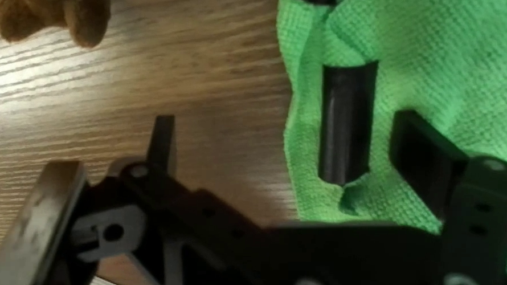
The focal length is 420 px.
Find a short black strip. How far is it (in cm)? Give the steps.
Pixel: (347, 123)
Edges: (321, 120), (371, 125)
Apparent span = √((371 - 321)² + (125 - 120)²) = 50 px
Physical span ≈ 1.9 cm
Depth = focal length · physical span / apparent span = 420 · 1.9 / 50 = 16.0 cm
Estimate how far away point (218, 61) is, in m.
0.173
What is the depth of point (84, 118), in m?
0.208
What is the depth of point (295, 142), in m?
0.171
